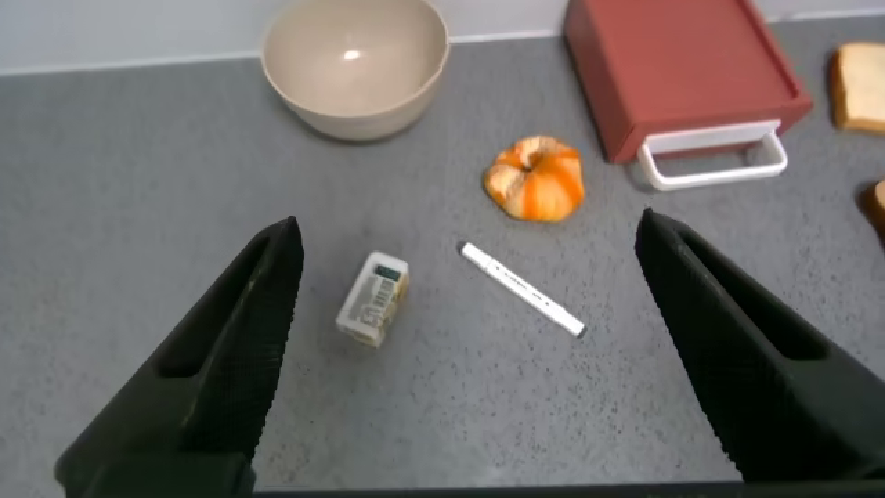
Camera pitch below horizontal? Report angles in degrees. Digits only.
67
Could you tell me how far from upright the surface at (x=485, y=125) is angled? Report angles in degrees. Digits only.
90
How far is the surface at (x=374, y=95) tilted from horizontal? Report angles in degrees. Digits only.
10
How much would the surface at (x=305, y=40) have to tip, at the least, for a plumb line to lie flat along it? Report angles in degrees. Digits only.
23
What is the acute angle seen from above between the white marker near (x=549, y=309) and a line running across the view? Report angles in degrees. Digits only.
38
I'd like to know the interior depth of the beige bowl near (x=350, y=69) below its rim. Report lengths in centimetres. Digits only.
8.7
